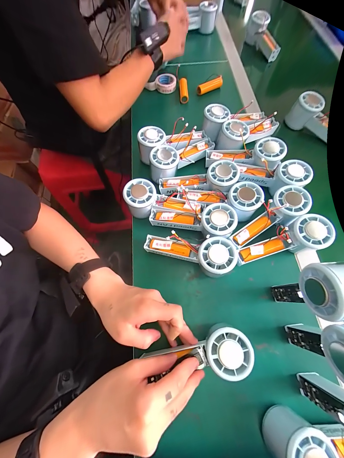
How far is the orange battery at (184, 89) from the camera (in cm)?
48.6
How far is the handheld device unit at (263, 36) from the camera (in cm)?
58.3
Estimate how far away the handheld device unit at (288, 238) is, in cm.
30.9
